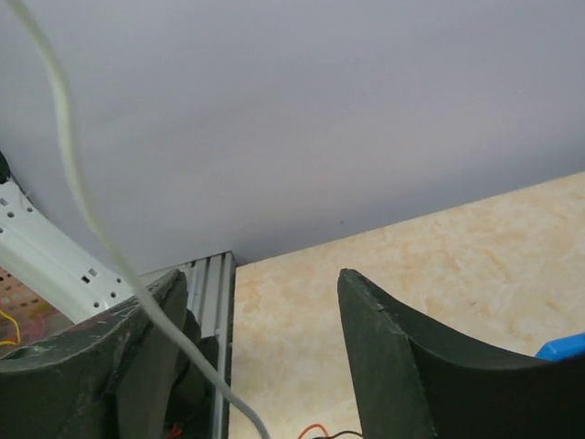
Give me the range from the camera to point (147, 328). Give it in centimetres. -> 9.5
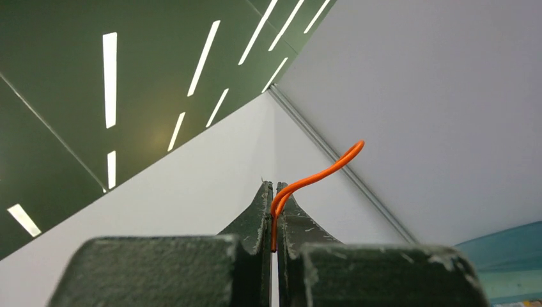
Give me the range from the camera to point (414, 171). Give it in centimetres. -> 92.2
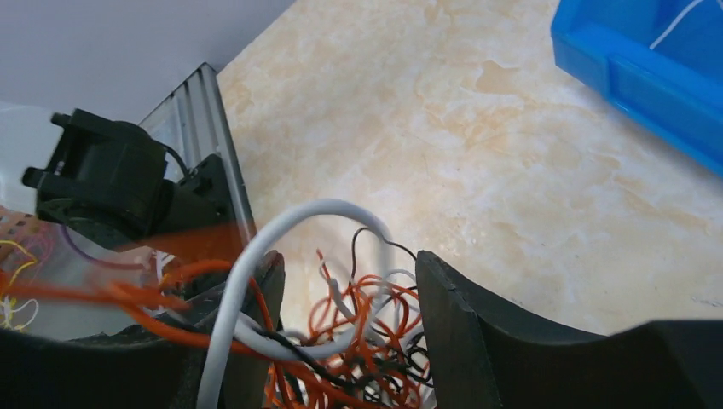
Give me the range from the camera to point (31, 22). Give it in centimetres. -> 44.9
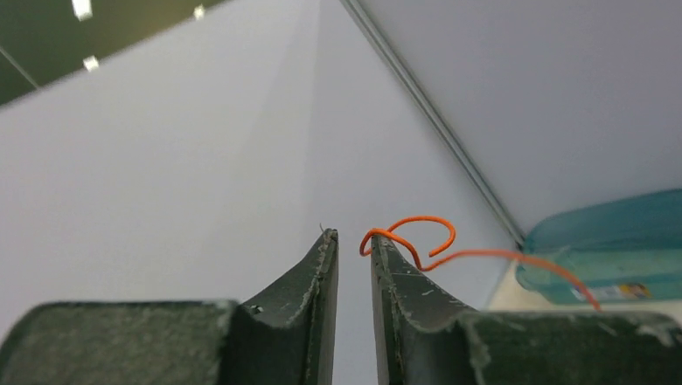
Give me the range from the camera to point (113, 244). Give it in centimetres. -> 61.3
